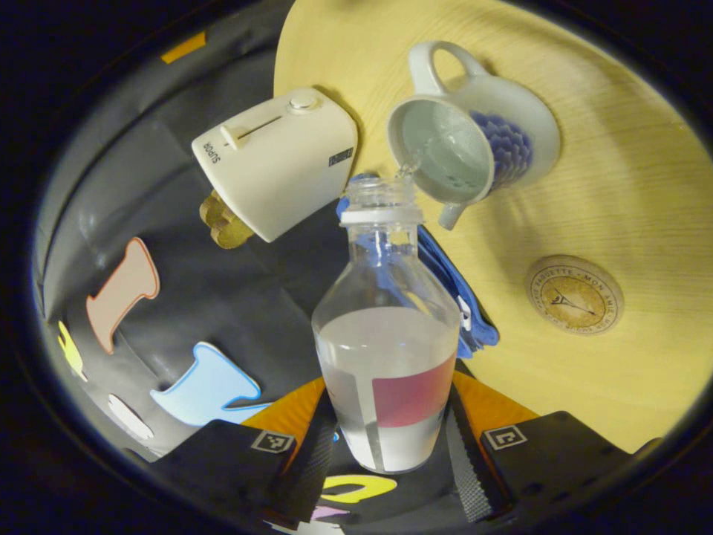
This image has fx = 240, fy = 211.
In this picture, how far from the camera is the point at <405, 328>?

7.5 centimeters

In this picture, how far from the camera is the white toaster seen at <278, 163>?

22.4 centimeters

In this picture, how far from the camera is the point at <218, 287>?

38.0 centimeters

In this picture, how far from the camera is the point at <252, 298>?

39.5 centimeters

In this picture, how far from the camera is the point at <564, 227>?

12.9 centimeters

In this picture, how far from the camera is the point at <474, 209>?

21.1 centimeters

